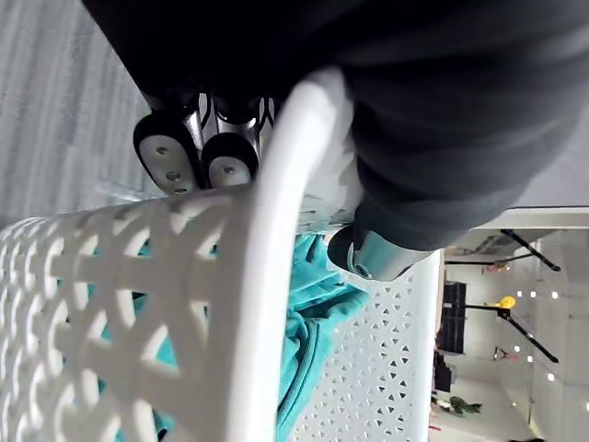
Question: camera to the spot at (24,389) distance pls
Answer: The spot at (24,389) sits about 9.9 centimetres away.

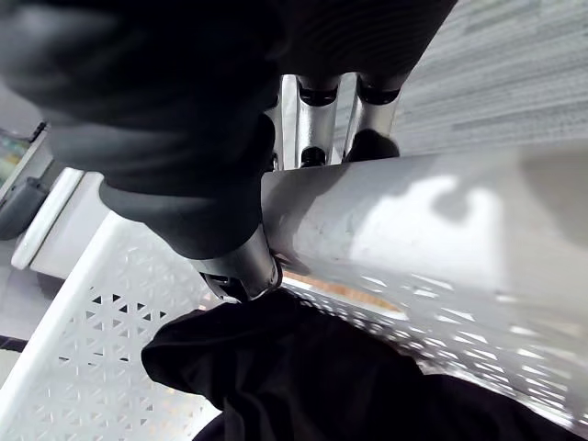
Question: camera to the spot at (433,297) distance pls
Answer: The spot at (433,297) sits about 7.0 centimetres away.

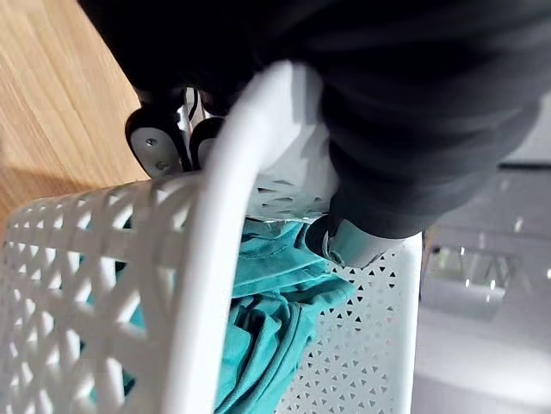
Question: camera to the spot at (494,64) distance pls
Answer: The spot at (494,64) sits about 4.5 centimetres away.

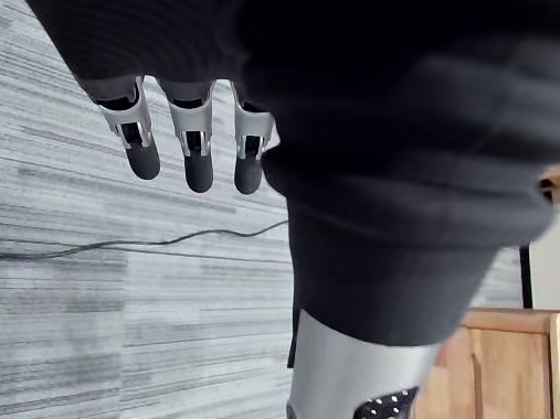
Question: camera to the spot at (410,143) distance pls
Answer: The spot at (410,143) sits about 5.8 centimetres away.

